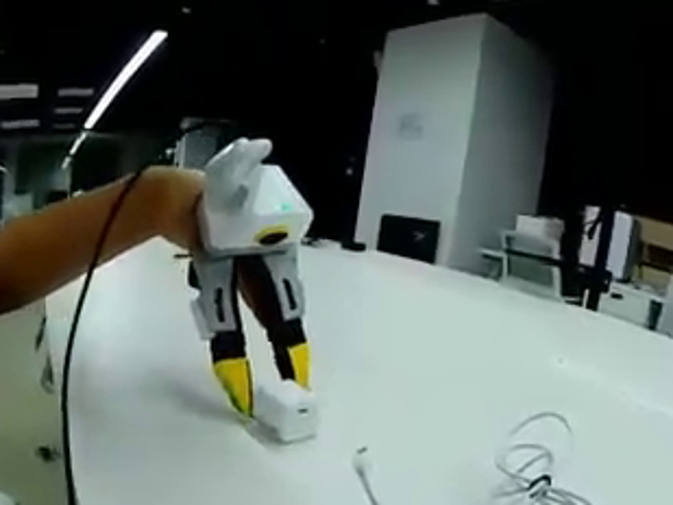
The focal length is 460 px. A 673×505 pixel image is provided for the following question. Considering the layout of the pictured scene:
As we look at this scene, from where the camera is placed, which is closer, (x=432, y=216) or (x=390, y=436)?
(x=390, y=436)

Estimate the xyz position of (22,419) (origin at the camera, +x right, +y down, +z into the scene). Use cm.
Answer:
(-143.4, 61.8, 162.4)

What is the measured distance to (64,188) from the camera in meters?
5.242

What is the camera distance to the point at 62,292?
0.741 m

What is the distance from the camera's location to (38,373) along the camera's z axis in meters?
2.093

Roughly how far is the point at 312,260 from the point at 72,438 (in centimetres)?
104.8

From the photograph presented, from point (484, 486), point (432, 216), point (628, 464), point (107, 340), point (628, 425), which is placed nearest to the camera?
point (484, 486)

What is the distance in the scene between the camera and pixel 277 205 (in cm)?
32.7

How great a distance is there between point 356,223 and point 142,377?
329.2 cm

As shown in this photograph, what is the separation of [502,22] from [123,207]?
3282 mm

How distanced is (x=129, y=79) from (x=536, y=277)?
4.689 metres

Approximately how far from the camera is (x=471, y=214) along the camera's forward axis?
305.6 cm

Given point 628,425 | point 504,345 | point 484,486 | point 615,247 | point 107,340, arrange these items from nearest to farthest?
point 484,486 < point 628,425 < point 107,340 < point 504,345 < point 615,247

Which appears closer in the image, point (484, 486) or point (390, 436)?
point (484, 486)

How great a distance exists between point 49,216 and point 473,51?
3.085 meters

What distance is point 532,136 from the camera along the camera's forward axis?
3315mm

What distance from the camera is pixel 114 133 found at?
5.365 m

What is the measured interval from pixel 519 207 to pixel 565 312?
255.5 centimetres

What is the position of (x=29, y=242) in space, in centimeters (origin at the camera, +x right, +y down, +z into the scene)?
(-27.4, -2.8, 34.9)

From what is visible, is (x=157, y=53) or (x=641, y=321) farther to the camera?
(x=157, y=53)

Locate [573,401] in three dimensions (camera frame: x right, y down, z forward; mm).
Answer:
(266, 158, 448)

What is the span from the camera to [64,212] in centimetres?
36.2

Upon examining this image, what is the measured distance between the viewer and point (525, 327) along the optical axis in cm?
79.2
